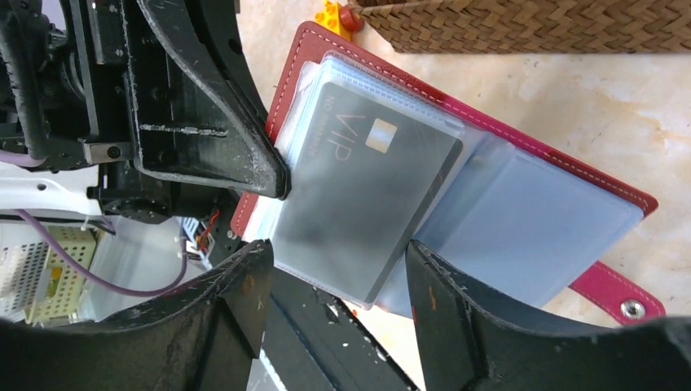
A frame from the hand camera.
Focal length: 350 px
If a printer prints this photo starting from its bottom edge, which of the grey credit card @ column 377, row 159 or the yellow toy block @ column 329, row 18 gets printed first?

the grey credit card

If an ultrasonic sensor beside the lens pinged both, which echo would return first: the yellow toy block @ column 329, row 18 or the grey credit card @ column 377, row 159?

the grey credit card

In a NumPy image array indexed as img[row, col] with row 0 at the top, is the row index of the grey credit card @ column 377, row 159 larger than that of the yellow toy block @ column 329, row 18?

yes

